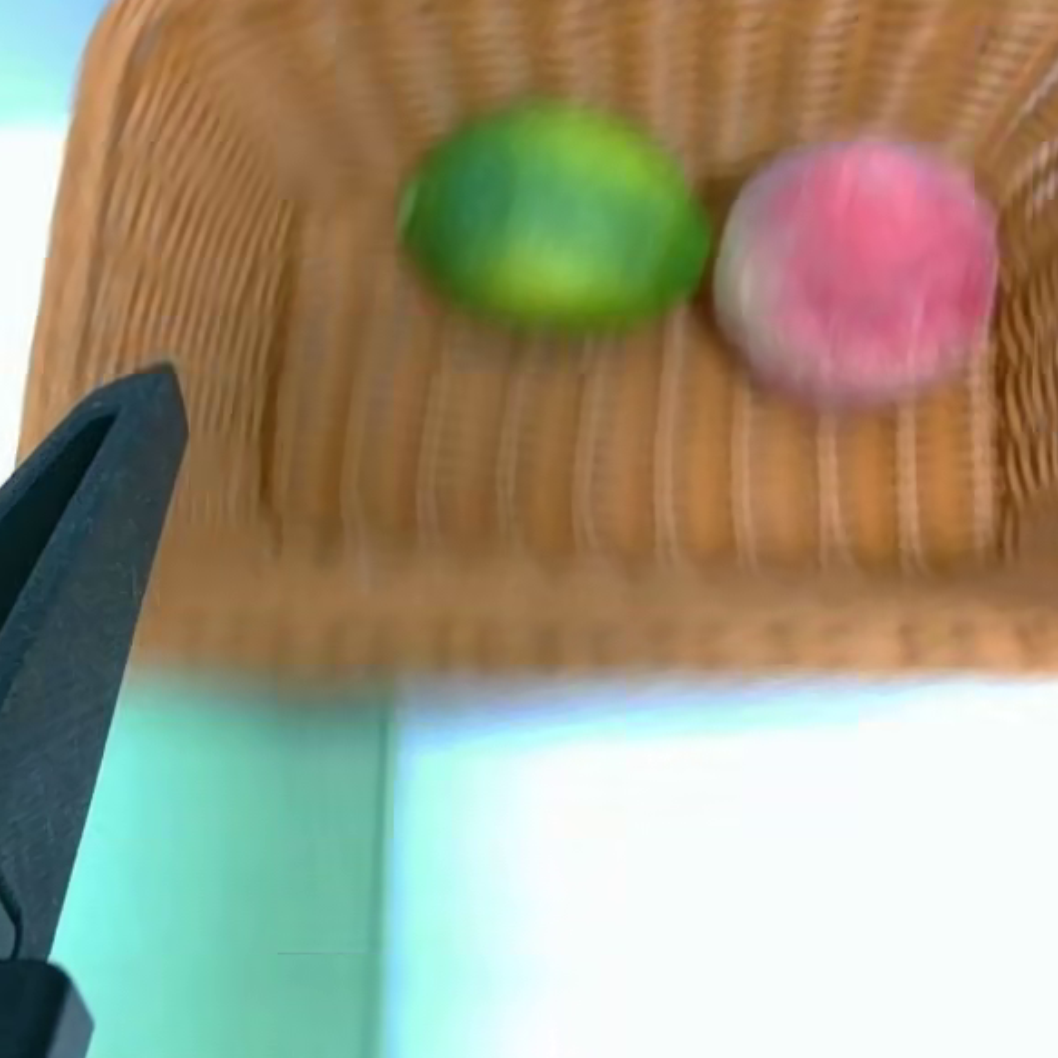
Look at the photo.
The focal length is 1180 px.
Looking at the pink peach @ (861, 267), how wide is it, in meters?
Roughly 0.073 m.
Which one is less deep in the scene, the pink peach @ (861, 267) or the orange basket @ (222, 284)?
It's the pink peach.
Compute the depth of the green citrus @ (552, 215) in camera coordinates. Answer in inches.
Roughly 12.2 in.
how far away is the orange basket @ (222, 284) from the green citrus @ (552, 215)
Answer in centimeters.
~10.8 cm
